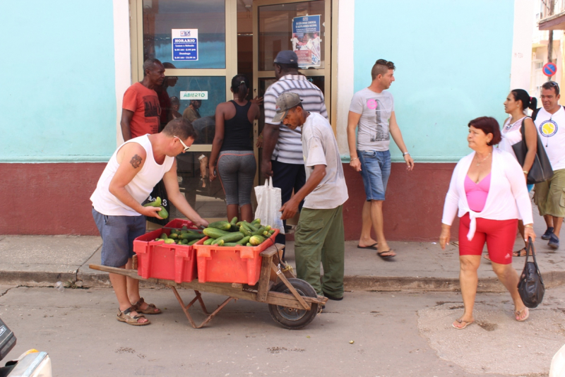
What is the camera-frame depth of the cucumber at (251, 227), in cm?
440.2
